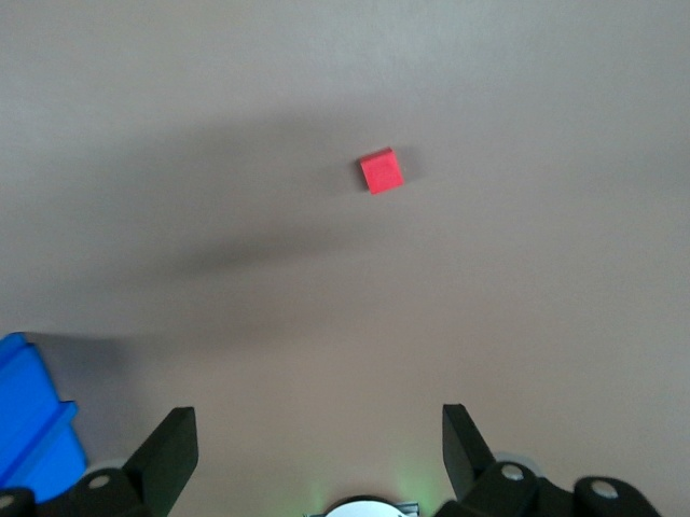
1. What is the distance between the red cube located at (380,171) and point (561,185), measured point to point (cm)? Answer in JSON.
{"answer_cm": 21.2}
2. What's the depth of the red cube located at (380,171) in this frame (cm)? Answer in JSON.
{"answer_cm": 42.9}
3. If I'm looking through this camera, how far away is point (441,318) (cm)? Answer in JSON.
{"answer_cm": 53.5}
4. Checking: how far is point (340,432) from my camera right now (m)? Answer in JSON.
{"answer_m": 0.610}
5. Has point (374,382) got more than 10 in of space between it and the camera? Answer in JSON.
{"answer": true}
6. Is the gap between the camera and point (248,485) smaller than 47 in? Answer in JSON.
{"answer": true}
